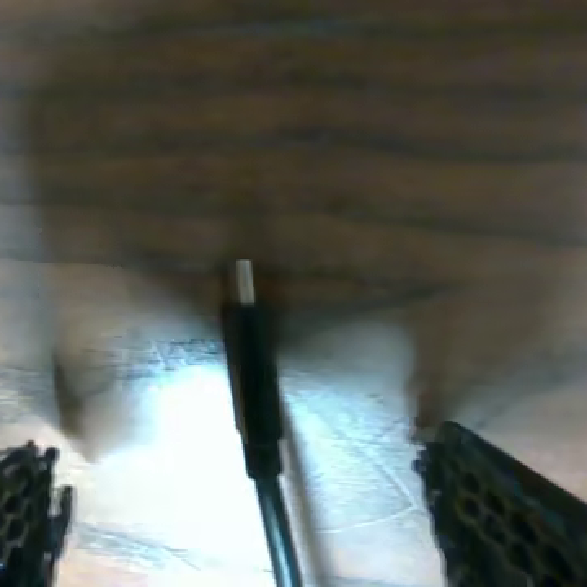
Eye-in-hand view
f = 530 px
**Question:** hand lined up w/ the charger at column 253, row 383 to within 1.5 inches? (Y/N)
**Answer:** Y.

